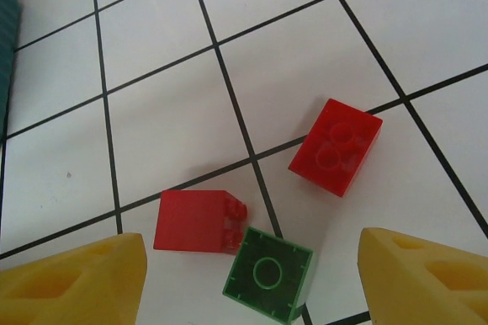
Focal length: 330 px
**Question:** Passing an item from the spot of the small glossy red plastic brick at (330, 157) to the spot of the red lego at (197, 220), which image direction does it move: right or left?
A. left
B. right
**Answer:** A.

**Question:** Which way should I slide the crop box to centre the small glossy red plastic brick at (330, 157), left or right?
A. right
B. left
**Answer:** A.

